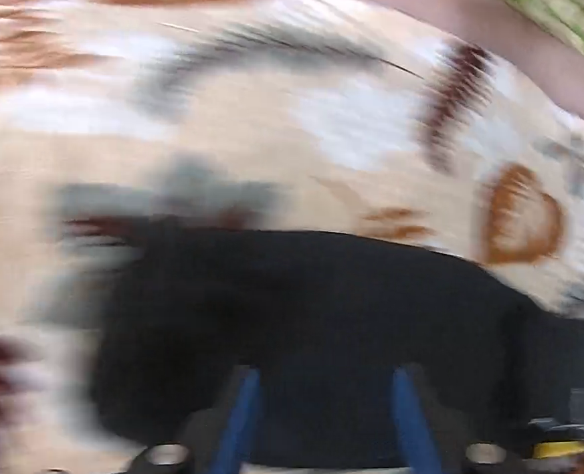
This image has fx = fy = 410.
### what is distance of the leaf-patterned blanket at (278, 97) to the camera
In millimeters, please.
303mm

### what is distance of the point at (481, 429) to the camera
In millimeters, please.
250mm

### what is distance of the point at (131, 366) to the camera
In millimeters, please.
189mm

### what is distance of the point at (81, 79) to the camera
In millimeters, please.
253mm

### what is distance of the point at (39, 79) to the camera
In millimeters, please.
241mm

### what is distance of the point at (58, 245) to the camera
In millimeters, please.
212mm

